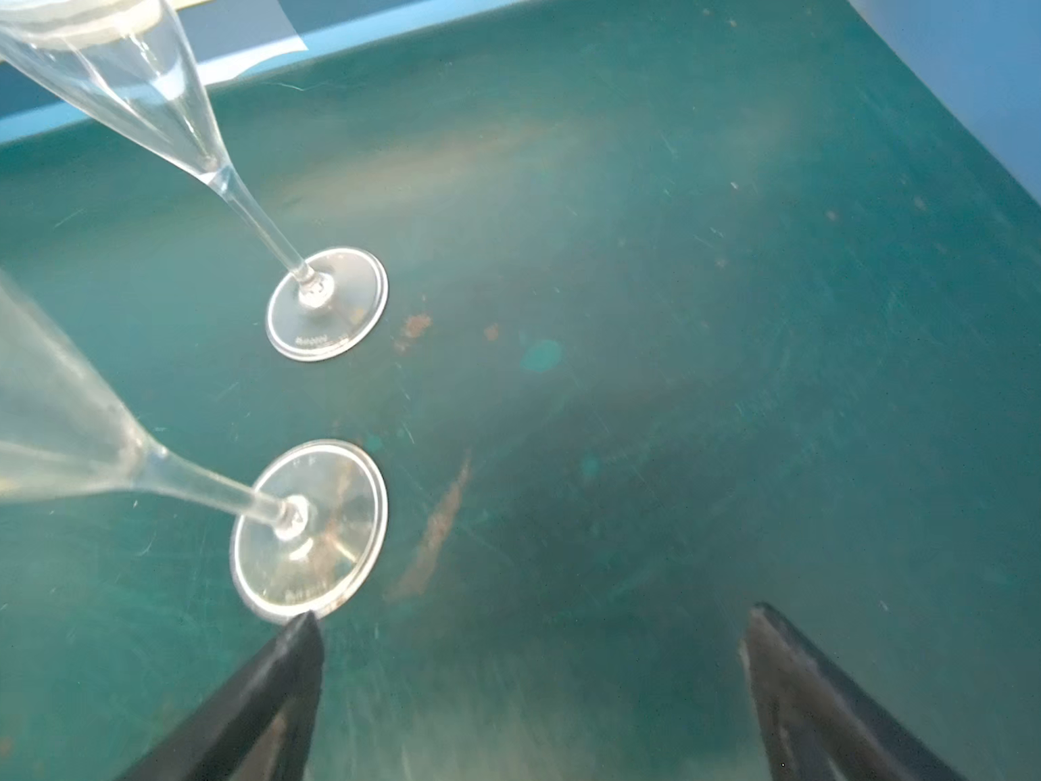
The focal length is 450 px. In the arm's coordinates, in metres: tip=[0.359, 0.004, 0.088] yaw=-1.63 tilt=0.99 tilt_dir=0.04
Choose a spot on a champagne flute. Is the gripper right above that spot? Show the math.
Champagne flute: at (107, 52)
Going straight down, the gripper lands at: (551, 636)
Offset right in the picture ≈ -0.111 m
Offset up in the picture ≈ 0.136 m
Picture right, in the arm's axes = (cos(yaw), sin(yaw)) = (cos(-1.63), sin(-1.63)) = (-0.059, -0.998)
Picture up, in the arm's axes = (-sin(yaw), cos(yaw)) = (0.998, -0.059)
Move = offset right * picture right + offset up * picture up = -0.111 * (-0.059, -0.998) + 0.136 * (0.998, -0.059) = (0.142, 0.103) m
Target = tip + move = (0.359, 0.004) + (0.142, 0.103) = (0.501, 0.107) m
Length of the move = sqrt(0.142^2 + 0.103^2) = 0.175 m
Lined up (within 0.02 m)? 0.175 >= 0.02, so no
